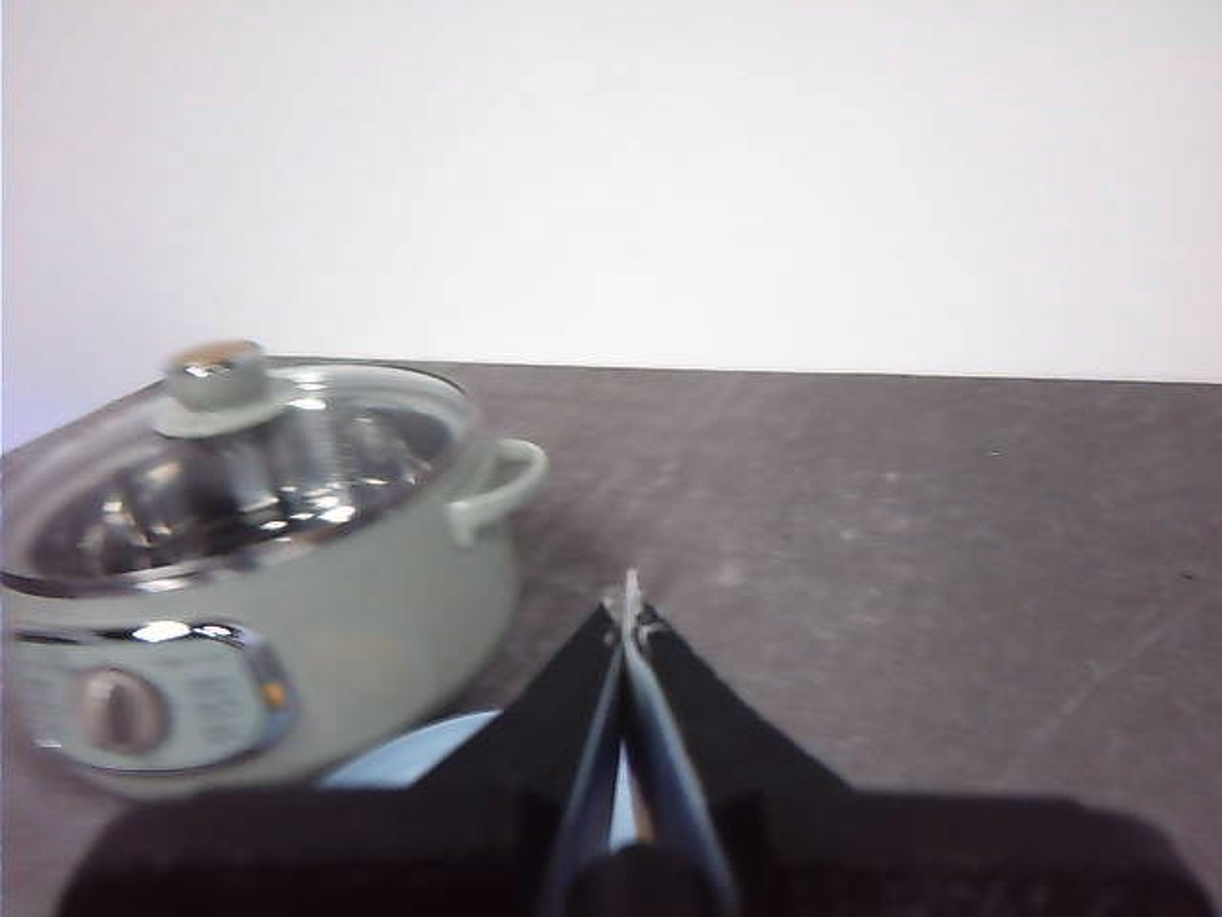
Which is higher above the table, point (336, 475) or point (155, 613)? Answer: point (155, 613)
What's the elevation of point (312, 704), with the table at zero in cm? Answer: 6.5 cm
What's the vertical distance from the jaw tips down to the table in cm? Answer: 22.9 cm
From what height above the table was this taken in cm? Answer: 31.1 cm
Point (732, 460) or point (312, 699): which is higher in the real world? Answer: point (312, 699)
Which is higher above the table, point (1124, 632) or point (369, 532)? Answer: point (369, 532)
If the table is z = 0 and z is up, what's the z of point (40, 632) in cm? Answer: 11.8 cm
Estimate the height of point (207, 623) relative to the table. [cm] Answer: 11.7 cm
